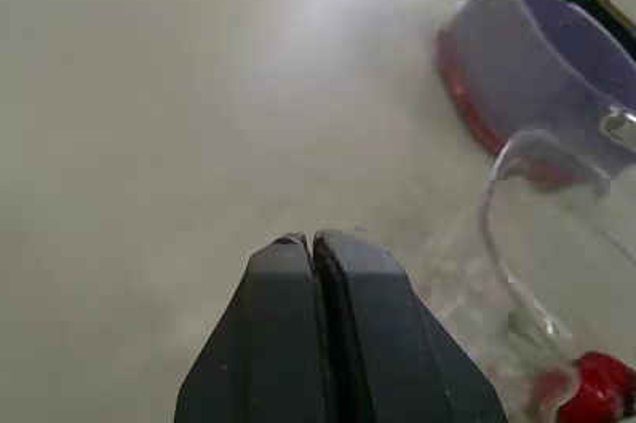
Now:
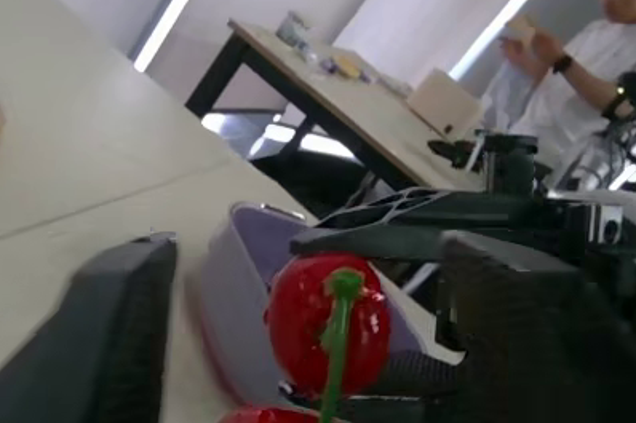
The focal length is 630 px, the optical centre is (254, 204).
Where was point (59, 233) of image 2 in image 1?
out of view
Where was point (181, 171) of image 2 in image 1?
out of view
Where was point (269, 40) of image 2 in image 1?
out of view
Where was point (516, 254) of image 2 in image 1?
on the gripper
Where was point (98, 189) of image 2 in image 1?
out of view
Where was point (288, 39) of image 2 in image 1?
out of view
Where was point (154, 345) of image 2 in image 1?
on the gripper
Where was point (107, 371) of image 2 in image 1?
on the gripper
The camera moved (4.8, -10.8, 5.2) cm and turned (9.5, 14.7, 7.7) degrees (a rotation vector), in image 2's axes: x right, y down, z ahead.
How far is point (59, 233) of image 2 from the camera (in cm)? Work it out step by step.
In image 1: out of view, so can't triangulate
Depth by eye: about 42.8 cm
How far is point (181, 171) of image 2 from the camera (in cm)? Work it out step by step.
In image 1: out of view, so can't triangulate
Depth by eye: about 62.1 cm
